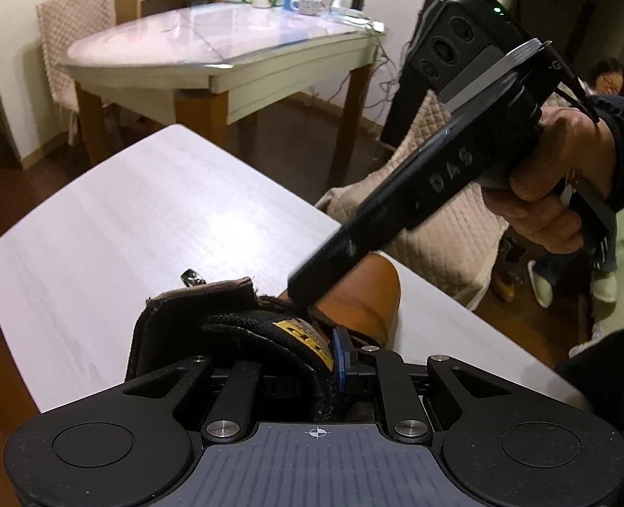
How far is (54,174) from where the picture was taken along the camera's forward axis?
133.7 centimetres

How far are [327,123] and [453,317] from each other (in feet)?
6.35

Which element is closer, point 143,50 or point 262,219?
point 262,219

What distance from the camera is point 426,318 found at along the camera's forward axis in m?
0.33

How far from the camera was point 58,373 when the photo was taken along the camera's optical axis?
224 millimetres

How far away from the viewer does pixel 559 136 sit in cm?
13.2

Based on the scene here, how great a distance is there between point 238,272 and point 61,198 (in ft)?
1.02

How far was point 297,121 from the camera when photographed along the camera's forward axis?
1986mm

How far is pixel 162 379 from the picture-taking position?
7.8 centimetres

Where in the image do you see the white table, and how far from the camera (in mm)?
[124,216], 359 mm

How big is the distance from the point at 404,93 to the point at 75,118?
4.873 feet

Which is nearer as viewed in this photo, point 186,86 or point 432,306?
point 432,306

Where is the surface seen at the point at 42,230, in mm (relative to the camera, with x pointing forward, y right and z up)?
(325, -372, 33)

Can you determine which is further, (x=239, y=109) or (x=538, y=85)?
(x=239, y=109)

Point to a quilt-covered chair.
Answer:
(444, 216)

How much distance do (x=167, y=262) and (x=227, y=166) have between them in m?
0.18

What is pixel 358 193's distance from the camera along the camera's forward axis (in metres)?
0.83

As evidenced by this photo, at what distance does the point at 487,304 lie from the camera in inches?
49.72

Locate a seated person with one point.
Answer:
(607, 80)

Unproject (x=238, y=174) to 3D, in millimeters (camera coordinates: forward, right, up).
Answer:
(435, -103, 111)
